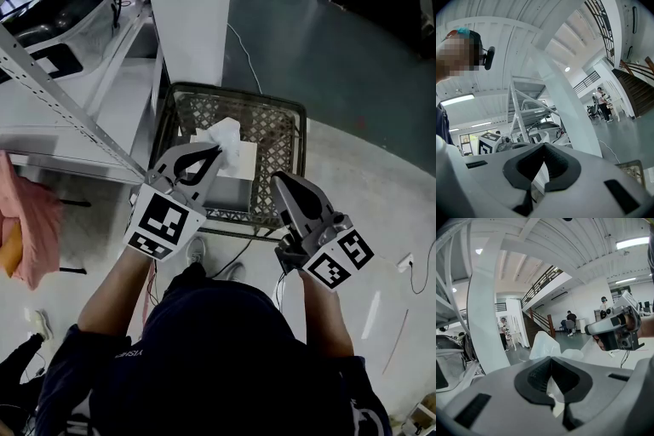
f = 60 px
Prompt: Depth reading at pixel <543, 288>?
Response: 3.16 meters

Prompt: What depth does the camera see pixel <562, 279> at?
Response: 2.20 meters

Prompt: how far apart pixel <608, 299> and pixel <590, 355>
Response: 2.60 meters

Prompt: 1 meter: is pixel <524, 332> farther than that from the camera?
Response: Yes

Prompt: In terms of distance to the camera, which is greater: pixel <582, 270> or pixel <555, 271>?
Response: Pixel <555, 271>

Prompt: How far is pixel <608, 299> from where the picture was taken?
Response: 1.95 meters

Prompt: What distance is pixel <590, 355> from the camera at?
Response: 1.54 meters

